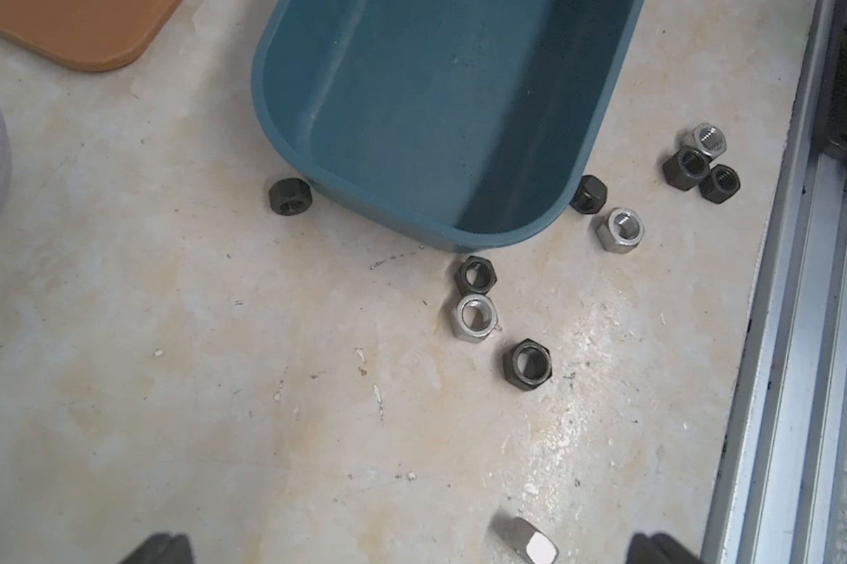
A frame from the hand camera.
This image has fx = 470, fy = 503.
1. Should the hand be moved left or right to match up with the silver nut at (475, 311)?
right
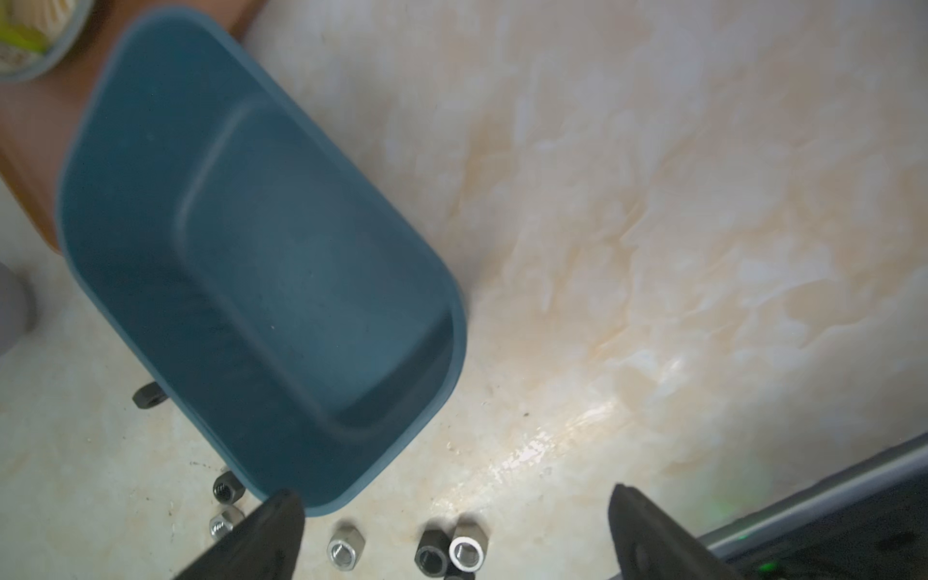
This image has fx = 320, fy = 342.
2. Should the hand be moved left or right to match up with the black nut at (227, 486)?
left
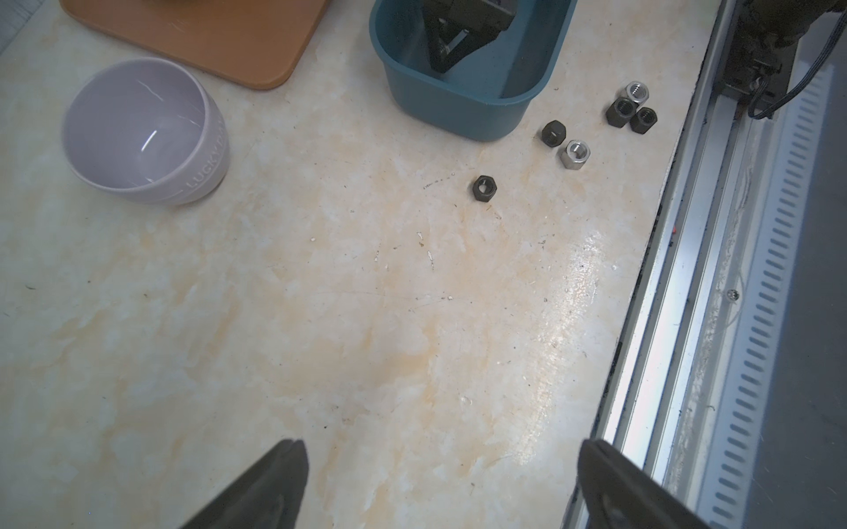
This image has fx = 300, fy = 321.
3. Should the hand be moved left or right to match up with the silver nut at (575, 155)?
right
